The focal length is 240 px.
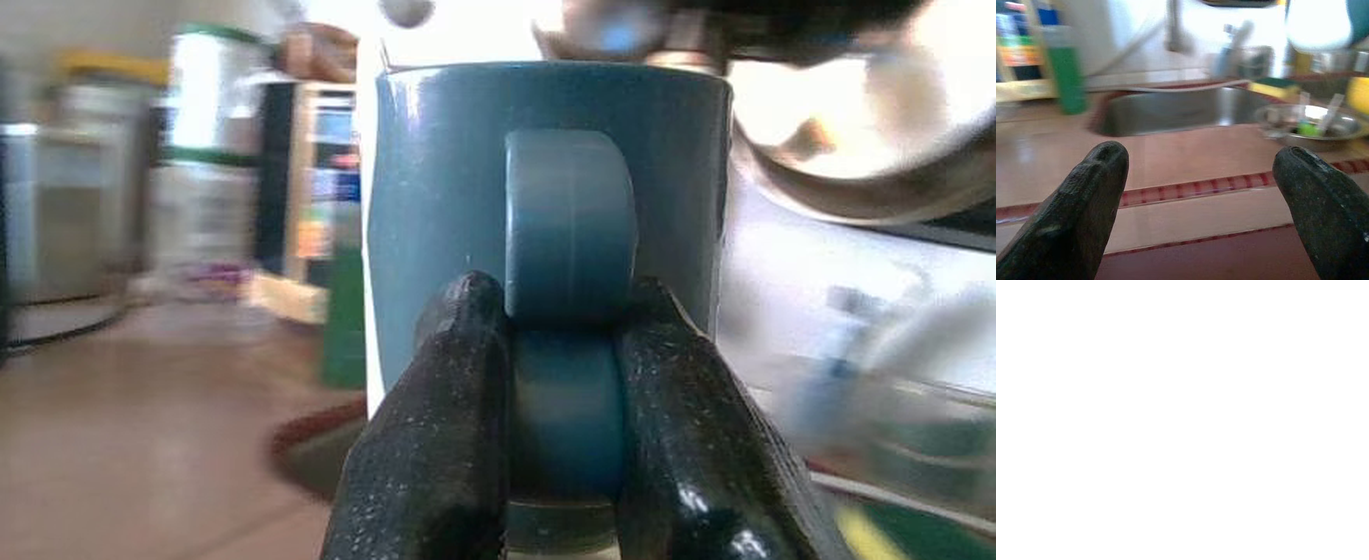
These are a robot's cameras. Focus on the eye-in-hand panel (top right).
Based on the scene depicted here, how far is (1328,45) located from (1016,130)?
489 mm

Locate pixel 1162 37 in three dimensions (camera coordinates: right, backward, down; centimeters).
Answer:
(-6.2, -70.0, -30.5)

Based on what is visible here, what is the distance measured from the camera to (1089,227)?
0.065 meters

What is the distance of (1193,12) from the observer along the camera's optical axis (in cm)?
68.6

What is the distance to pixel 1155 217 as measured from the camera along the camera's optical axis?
0.844ft

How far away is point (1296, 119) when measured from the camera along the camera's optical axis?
378mm

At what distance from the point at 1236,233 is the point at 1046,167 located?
258mm

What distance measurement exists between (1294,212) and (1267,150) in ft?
0.807

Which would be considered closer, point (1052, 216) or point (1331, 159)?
point (1052, 216)

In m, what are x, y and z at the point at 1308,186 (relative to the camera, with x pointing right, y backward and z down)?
(0.042, -0.078, 0.016)

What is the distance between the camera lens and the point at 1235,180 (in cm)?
26.5

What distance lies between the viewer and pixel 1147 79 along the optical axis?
2.442 ft

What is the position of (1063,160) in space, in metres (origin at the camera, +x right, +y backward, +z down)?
(-0.162, -0.316, 0.029)

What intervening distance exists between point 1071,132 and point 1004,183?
0.475 feet

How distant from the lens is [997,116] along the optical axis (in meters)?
0.480

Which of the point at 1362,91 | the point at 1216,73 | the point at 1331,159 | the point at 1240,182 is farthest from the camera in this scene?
the point at 1216,73

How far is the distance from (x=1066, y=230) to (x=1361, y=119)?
0.440 m

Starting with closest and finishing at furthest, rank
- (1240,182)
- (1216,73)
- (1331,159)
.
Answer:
(1240,182) → (1331,159) → (1216,73)

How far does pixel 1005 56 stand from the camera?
49.4 cm

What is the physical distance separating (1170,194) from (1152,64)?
56.5cm

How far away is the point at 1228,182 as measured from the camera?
263 mm

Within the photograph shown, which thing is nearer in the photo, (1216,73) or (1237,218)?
(1237,218)
